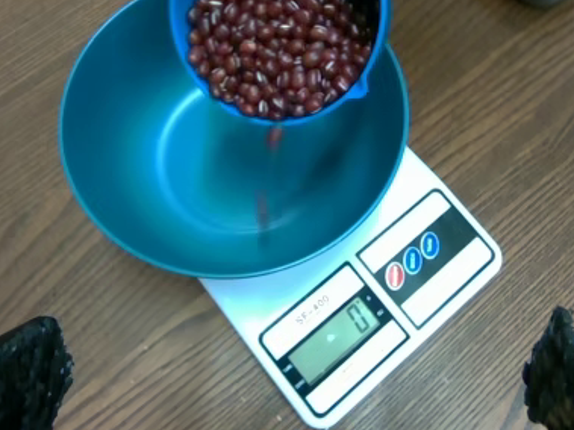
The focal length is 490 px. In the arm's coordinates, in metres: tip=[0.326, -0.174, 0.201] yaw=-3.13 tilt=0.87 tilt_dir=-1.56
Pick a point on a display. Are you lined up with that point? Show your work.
Display: at (333, 339)
Spot straight below the gripper: (304, 374)
Gap right in the image ~ 0.016 m
Gap up in the image ~ 0.018 m
Image right, in the arm's axes = (cos(yaw), sin(yaw)) = (cos(-3.13), sin(-3.13)) = (-1.000, -0.012)
Image up, in the arm's axes = (-sin(yaw), cos(yaw)) = (0.012, -1.000)
Move = gap right * image right + gap up * image up = 0.016 * (-1.000, -0.012) + 0.018 * (0.012, -1.000) = (-0.016, -0.018) m
New position = tip + move = (0.326, -0.174) + (-0.016, -0.018) = (0.310, -0.192) m
Length of the move = sqrt((-0.016)**2 + (-0.018)**2) = 0.024 m
Lined up (within 0.02 m)? 0.024 >= 0.02, so no
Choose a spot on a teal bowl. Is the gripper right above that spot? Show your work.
Teal bowl: at (173, 168)
Spot straight below the gripper: (304, 374)
Gap right in the image ~ -0.080 m
Gap up in the image ~ 0.112 m
Image right, in the arm's axes = (cos(yaw), sin(yaw)) = (cos(-3.13), sin(-3.13)) = (-1.000, -0.012)
Image up, in the arm's axes = (-sin(yaw), cos(yaw)) = (0.012, -1.000)
Move = gap right * image right + gap up * image up = -0.080 * (-1.000, -0.012) + 0.112 * (0.012, -1.000) = (0.081, -0.111) m
New position = tip + move = (0.326, -0.174) + (0.081, -0.111) = (0.407, -0.285) m
Length of the move = sqrt(0.081**2 + (-0.111)**2) = 0.137 m
Lined up (within 0.02 m)? 0.137 >= 0.02, so no
